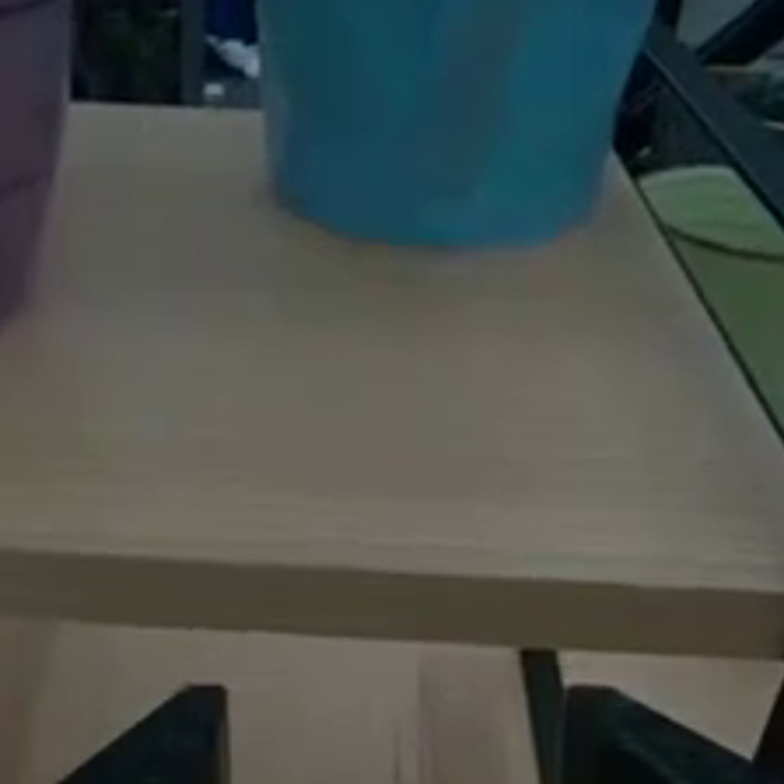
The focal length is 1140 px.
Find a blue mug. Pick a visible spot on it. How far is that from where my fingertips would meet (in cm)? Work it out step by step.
Where the fingertips would meet: at (418, 748), depth ~ 11.0 cm
Blue mug: at (449, 15), depth ~ 19.4 cm
Forward = object depth - fingertip depth = 19.4 - 11.0 = 8.4 cm
Right of the fingertips ~ 1.3 cm
Down from the fingertips ~ -11.1 cm
Total distance = sqrt(forward**2 + right**2 + down**2) = sqrt(8.4**2 + 1.3**2 + (-11.1)**2) = 14.0 cm
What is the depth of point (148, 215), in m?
0.23
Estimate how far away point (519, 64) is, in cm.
20.0
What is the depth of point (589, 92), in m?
0.21
